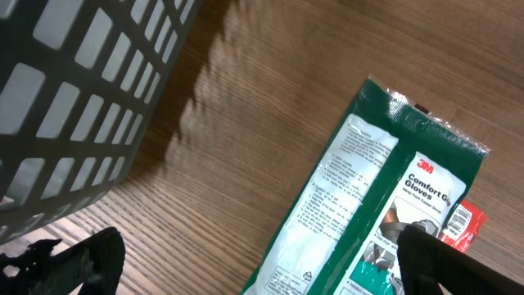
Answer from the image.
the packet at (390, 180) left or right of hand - Right
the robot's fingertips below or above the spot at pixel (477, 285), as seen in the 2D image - Above
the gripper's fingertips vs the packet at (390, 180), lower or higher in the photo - Lower
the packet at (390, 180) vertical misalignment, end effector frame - Down: 0.063m
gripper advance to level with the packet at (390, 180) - 0.137m
